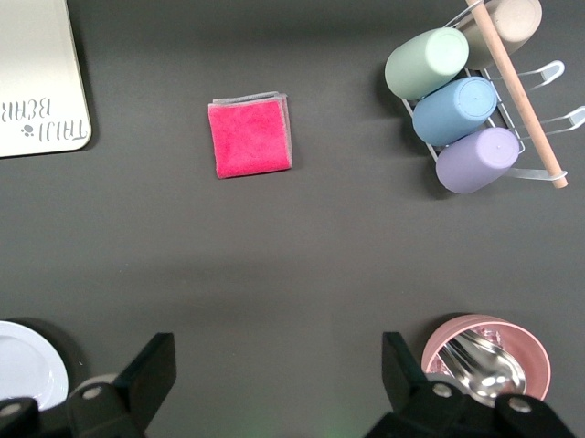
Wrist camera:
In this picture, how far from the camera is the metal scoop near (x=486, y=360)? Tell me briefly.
Looks like 56.9 centimetres.
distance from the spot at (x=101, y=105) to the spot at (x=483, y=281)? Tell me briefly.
Roughly 69.7 centimetres.
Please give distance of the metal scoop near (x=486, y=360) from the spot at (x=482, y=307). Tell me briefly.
8.9 centimetres or so.
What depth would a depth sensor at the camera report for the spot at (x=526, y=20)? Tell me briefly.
38.2 centimetres from the camera.
